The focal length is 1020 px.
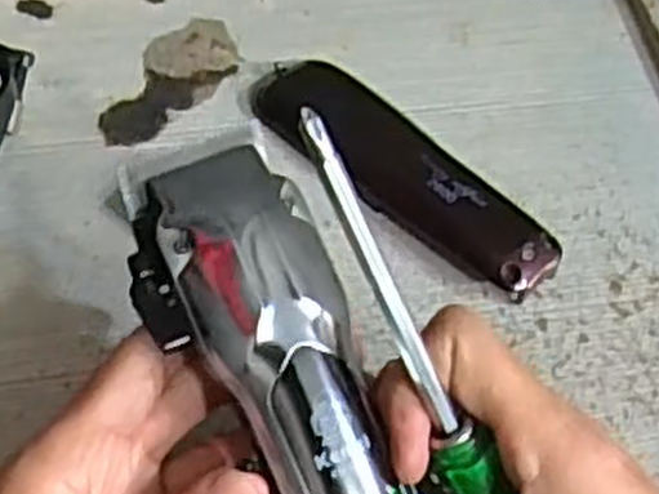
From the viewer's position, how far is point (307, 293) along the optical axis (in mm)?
291

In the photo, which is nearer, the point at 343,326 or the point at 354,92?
the point at 343,326

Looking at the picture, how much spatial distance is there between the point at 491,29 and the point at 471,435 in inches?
9.83

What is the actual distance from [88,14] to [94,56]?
0.025 meters

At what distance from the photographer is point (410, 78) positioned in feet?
1.494

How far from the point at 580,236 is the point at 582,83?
0.279 ft

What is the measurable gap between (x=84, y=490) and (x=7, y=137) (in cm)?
19.3

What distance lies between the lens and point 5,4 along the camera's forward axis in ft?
1.526

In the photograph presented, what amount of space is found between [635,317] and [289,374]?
17.0cm

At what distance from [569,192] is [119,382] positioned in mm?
215

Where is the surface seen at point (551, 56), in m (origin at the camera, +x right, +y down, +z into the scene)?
(0.102, -0.087, 0.468)

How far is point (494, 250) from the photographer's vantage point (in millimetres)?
387

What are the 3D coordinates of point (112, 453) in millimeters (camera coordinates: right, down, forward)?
(-61, 58, 286)

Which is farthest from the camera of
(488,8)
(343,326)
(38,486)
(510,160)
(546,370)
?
(488,8)

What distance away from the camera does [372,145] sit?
420 millimetres

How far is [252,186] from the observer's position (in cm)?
29.9

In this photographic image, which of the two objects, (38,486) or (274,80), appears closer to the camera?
(38,486)

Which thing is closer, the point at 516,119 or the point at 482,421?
the point at 482,421

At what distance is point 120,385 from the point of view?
292mm

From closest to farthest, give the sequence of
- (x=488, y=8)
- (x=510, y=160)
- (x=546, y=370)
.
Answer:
(x=546, y=370) → (x=510, y=160) → (x=488, y=8)

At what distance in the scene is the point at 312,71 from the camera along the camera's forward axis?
44.4 cm

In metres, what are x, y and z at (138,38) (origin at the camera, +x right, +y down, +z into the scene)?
(-0.085, -0.093, 0.458)

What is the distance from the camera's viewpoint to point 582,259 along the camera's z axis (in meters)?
0.405
